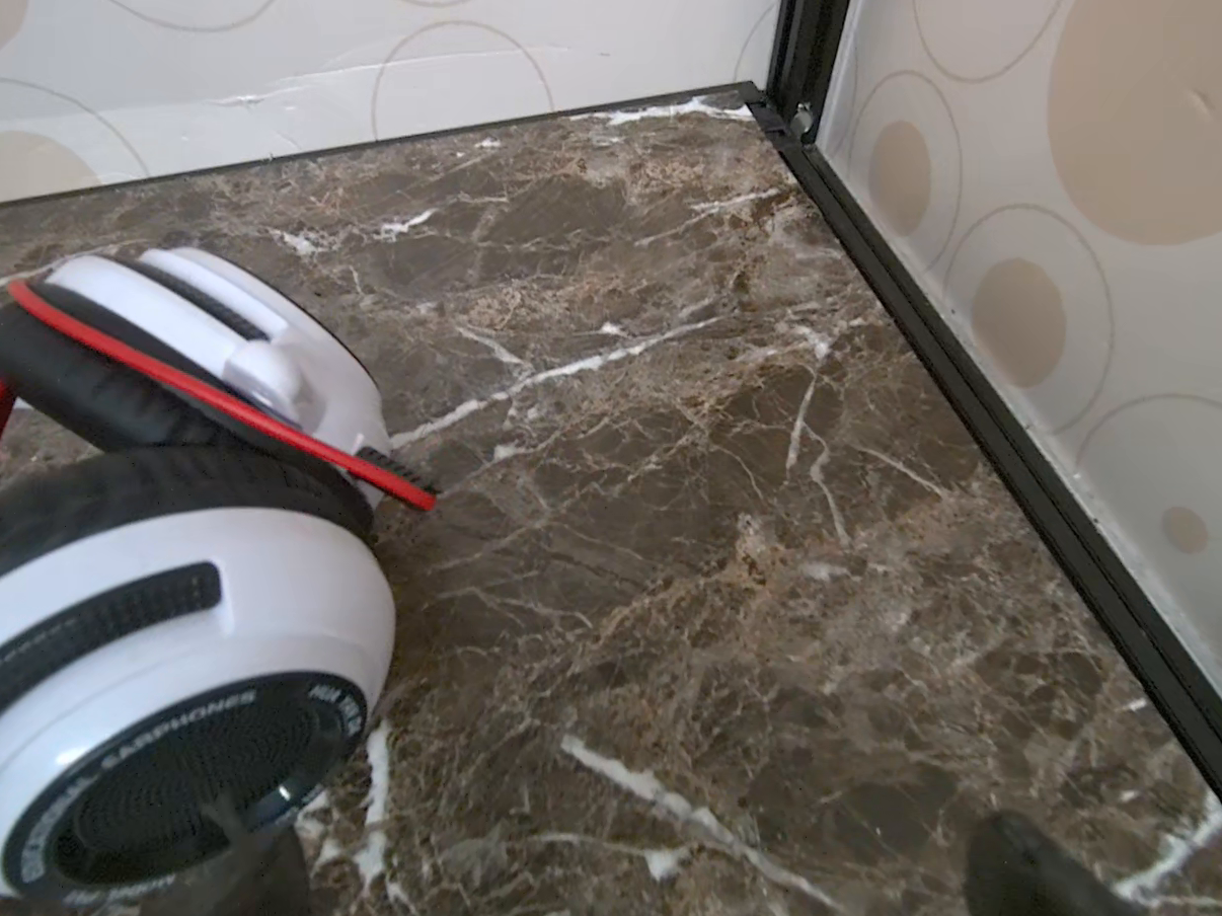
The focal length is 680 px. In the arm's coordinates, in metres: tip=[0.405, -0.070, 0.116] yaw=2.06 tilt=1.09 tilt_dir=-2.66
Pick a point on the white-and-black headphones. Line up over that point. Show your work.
White-and-black headphones: at (124, 663)
Going straight down, the gripper lands at: (629, 914)
Error right in the image ≈ -0.092 m
Error up in the image ≈ 0.031 m
Image right, in the arm's axes = (cos(yaw), sin(yaw)) = (cos(2.06), sin(2.06)) = (-0.470, 0.883)
Image up, in the arm's axes = (-sin(yaw), cos(yaw)) = (-0.883, -0.470)
Move = error right × image right + error up × image up = -0.092 × (-0.470, 0.883) + 0.031 × (-0.883, -0.470) = (0.016, -0.096) m
Target = tip + move = (0.405, -0.070) + (0.016, -0.096) = (0.421, -0.166) m
Distance to move = √(0.016² + (-0.096)²) = 0.097 m
Lined up before moving (within 0.02 m)? 0.097 ≥ 0.02, so no
